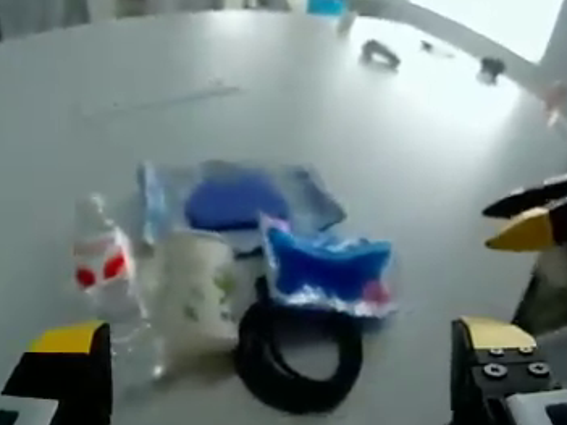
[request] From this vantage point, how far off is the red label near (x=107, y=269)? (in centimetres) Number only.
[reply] 23
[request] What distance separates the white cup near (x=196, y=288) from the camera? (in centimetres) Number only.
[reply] 23
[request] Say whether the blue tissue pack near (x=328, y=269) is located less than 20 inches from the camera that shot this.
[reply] Yes.
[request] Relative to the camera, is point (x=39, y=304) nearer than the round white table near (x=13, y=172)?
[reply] Yes.
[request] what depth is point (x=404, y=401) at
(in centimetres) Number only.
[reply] 25
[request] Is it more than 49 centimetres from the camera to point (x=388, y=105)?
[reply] Yes.
